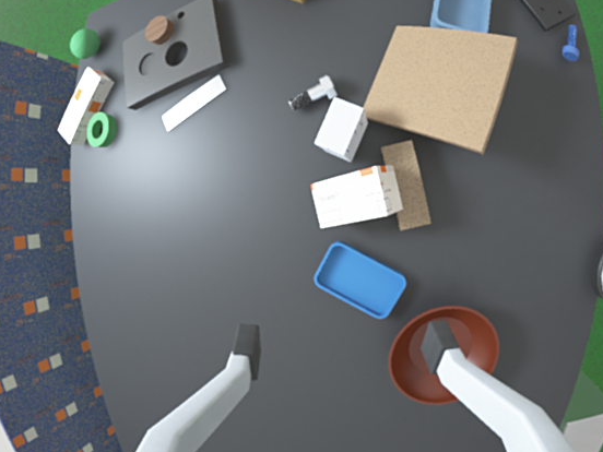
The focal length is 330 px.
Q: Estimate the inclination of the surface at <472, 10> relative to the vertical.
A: 90°
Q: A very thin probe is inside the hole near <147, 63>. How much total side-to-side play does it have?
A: 0.036 m
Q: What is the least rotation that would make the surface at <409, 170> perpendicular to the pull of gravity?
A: 0°
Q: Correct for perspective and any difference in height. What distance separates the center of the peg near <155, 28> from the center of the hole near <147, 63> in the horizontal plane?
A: 0.052 m
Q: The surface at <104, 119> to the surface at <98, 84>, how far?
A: 0.061 m
